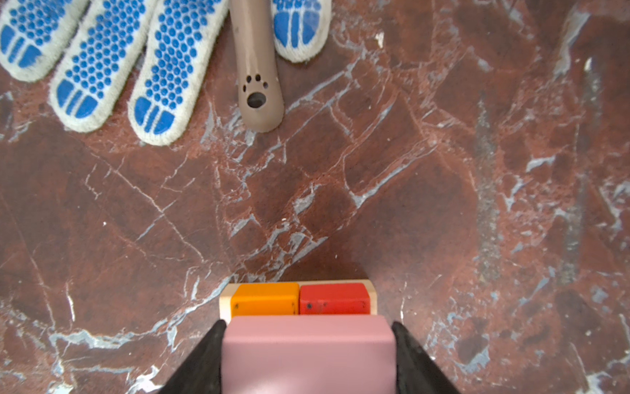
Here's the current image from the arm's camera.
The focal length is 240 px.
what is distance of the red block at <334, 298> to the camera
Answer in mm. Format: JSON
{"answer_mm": 105}
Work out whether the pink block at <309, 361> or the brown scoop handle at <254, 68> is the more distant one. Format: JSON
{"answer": "brown scoop handle"}
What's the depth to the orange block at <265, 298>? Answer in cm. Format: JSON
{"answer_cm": 10.3}
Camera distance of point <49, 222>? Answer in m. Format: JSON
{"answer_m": 0.125}
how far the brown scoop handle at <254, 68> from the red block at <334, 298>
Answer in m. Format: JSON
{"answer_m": 0.101}
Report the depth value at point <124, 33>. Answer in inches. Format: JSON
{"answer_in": 4.4}
